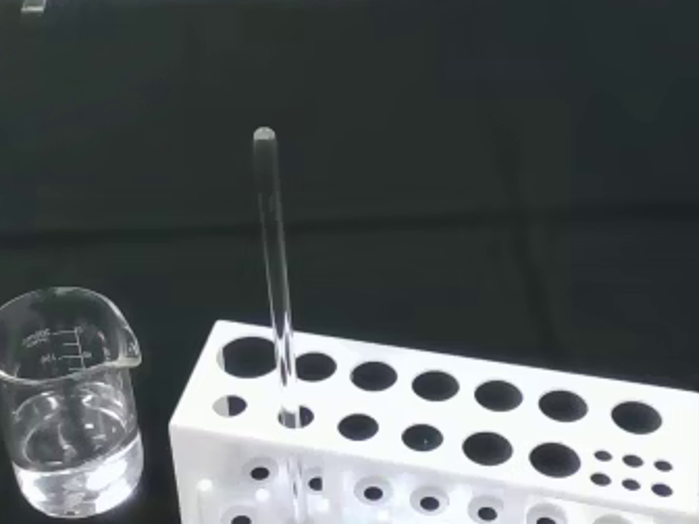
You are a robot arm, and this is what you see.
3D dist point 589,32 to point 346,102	20.9cm
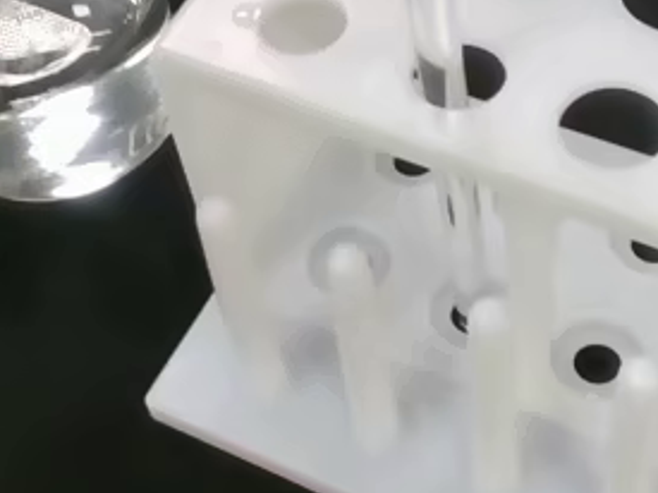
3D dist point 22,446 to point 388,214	9.4cm
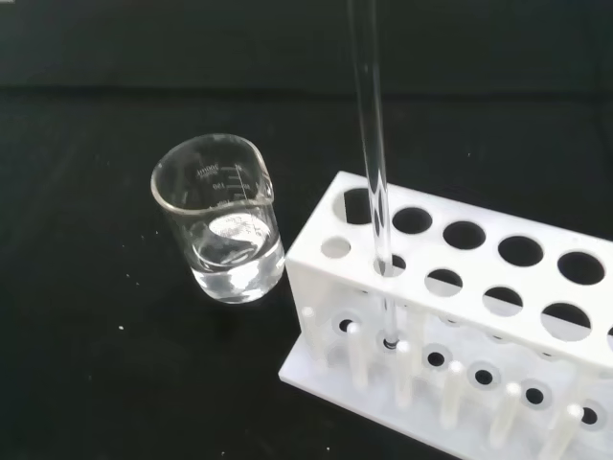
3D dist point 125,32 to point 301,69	21.8cm
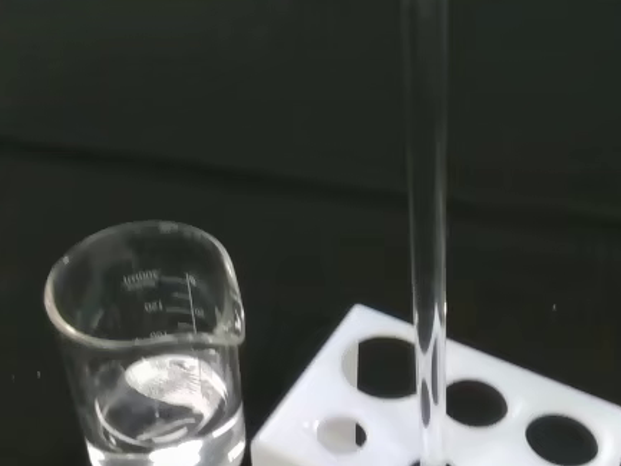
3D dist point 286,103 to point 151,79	10.3cm
